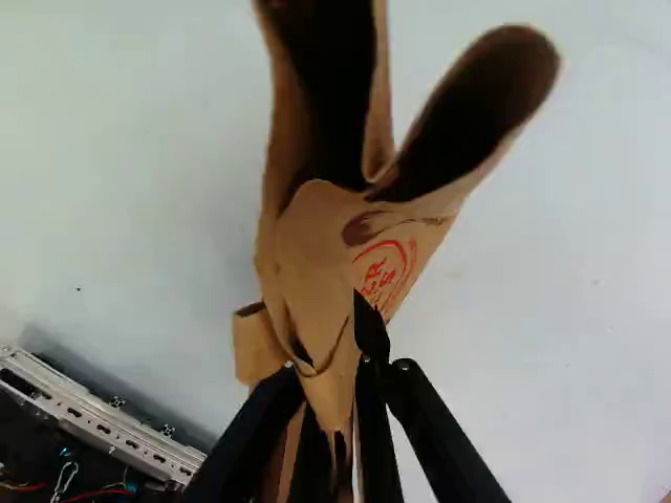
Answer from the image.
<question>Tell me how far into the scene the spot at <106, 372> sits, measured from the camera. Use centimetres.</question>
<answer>Maybe 44.4 centimetres.</answer>
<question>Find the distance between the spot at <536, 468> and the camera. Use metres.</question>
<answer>It's 0.661 metres away.</answer>
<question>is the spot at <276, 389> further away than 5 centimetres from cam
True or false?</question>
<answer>True</answer>
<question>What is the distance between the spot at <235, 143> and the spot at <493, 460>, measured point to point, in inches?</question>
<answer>Best guess: 36.2 inches.</answer>
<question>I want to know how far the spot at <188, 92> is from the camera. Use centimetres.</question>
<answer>Roughly 36.4 centimetres.</answer>
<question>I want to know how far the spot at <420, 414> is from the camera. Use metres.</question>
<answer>I'd say 0.105 metres.</answer>
